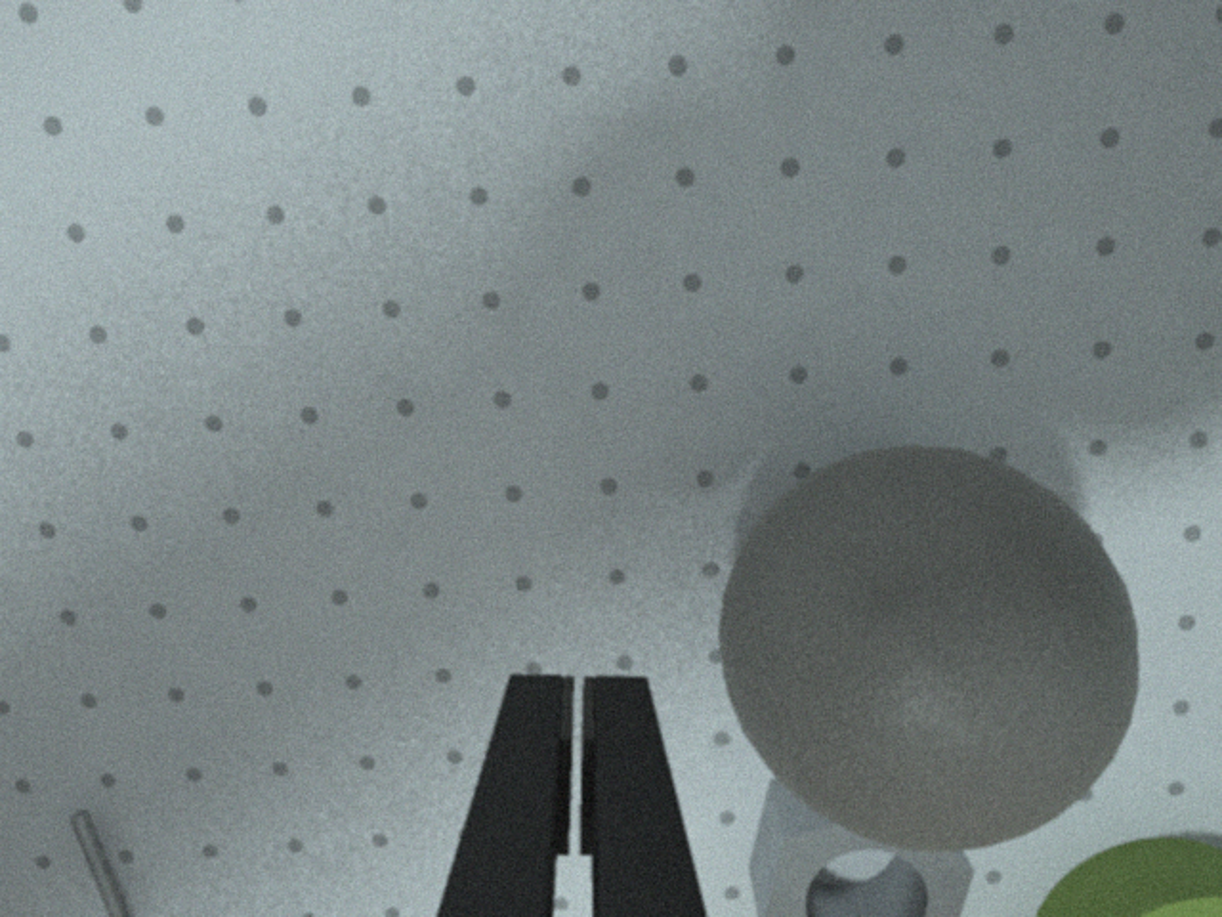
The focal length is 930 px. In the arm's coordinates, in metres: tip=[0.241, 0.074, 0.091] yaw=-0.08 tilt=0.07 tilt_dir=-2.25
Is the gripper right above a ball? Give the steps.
Ball: at (928, 648)
Going straight down, the gripper lands at: (598, 528)
Gap right in the image ~ 0.047 m
Gap up in the image ~ 0.006 m, ignoring height (the point only appears below the landing spot because of the viewpoint)
Image right, in the arm's axes = (cos(yaw), sin(yaw)) = (cos(-0.08), sin(-0.08)) = (0.997, -0.080)
Image up, in the arm's axes = (-sin(yaw), cos(yaw)) = (0.080, 0.997)
Move = gap right * image right + gap up * image up = 0.047 * (0.997, -0.080) + 0.006 * (0.080, 0.997) = (0.047, 0.002) m
Target = tip + move = (0.241, 0.074) + (0.047, 0.002) = (0.288, 0.076) m
Distance to move = sqrt(0.047**2 + 0.002**2) = 0.047 m
Lined up (within 0.02 m)? 0.047 >= 0.02, so no
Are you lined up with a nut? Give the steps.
Nut: at (816, 841)
Going straight down, the gripper lands at: (598, 528)
Gap right in the image ~ 0.046 m
Gap up in the image ~ -0.057 m
Image right, in the arm's axes = (cos(yaw), sin(yaw)) = (cos(-0.08), sin(-0.08)) = (0.997, -0.080)
Image up, in the arm's axes = (-sin(yaw), cos(yaw)) = (0.080, 0.997)
Move = gap right * image right + gap up * image up = 0.046 * (0.997, -0.080) + (-0.057) * (0.080, 0.997) = (0.041, -0.061) m
Target = tip + move = (0.241, 0.074) + (0.041, -0.061) = (0.282, 0.013) m
Distance to move = sqrt(0.041**2 + (-0.061)**2) = 0.073 m
Lined up (within 0.02 m)? 0.073 >= 0.02, so no
